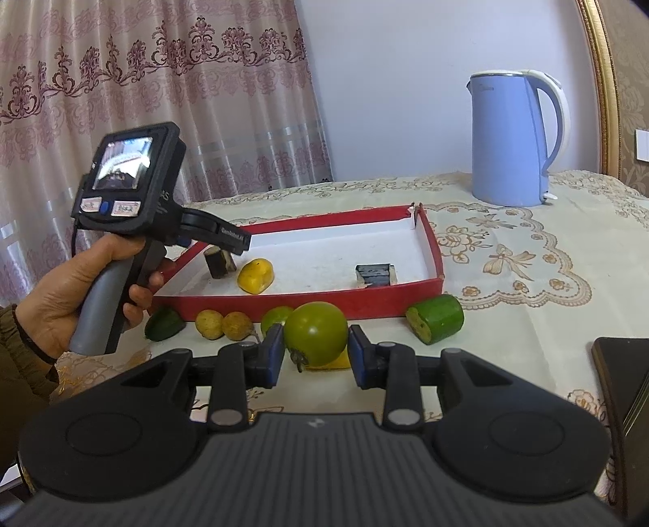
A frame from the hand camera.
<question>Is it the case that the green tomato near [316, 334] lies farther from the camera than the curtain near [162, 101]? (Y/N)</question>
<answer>N</answer>
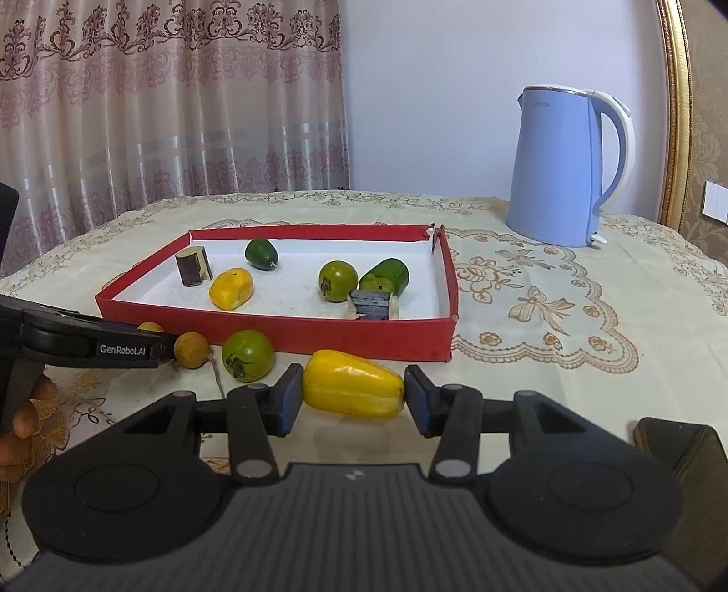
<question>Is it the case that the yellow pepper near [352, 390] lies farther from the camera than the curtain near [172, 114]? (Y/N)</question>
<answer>N</answer>
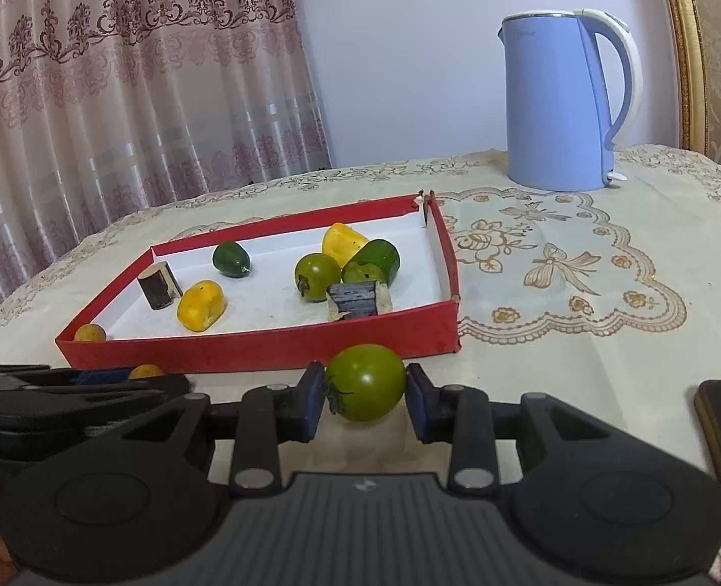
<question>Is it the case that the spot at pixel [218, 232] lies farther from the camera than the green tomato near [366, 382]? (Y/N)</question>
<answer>Y</answer>
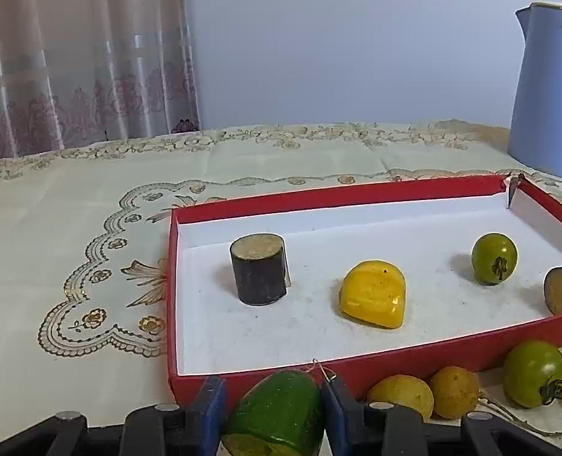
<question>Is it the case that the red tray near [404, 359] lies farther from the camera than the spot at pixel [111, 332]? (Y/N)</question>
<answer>N</answer>
